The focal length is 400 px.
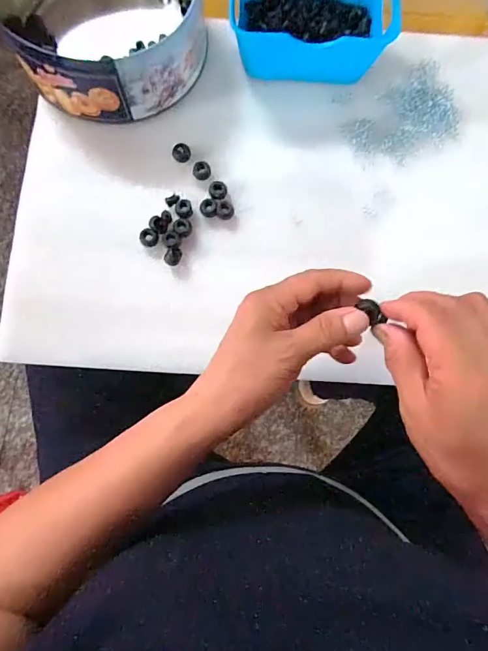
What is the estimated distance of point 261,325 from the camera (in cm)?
24.6

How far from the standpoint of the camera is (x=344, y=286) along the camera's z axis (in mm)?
273

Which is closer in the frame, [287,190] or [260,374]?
[260,374]

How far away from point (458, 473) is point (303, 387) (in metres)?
0.591

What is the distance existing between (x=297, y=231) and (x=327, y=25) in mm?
211

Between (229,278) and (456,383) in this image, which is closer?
(456,383)

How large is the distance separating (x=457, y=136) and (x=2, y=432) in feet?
3.199

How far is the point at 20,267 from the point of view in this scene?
0.363 metres

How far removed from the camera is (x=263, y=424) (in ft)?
2.823

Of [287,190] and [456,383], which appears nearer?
[456,383]

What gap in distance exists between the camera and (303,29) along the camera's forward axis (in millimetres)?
402

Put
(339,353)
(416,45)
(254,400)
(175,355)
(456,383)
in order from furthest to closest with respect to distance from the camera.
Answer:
(416,45), (175,355), (339,353), (254,400), (456,383)

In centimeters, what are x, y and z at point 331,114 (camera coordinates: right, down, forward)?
(8.9, -21.5, 40.9)

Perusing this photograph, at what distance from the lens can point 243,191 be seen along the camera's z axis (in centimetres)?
39.7

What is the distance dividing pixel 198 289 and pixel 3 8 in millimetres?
302

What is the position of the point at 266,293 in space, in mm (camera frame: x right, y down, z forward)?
(14, -20, 257)

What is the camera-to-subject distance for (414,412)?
239mm

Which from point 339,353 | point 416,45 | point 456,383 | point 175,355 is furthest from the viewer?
point 416,45

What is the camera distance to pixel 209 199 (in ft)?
1.281

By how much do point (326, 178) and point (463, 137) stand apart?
14.9 cm

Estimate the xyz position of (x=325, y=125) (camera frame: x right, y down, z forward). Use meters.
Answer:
(0.083, -0.203, 0.407)

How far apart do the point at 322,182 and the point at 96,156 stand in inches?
8.80

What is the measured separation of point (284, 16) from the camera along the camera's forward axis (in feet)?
1.325
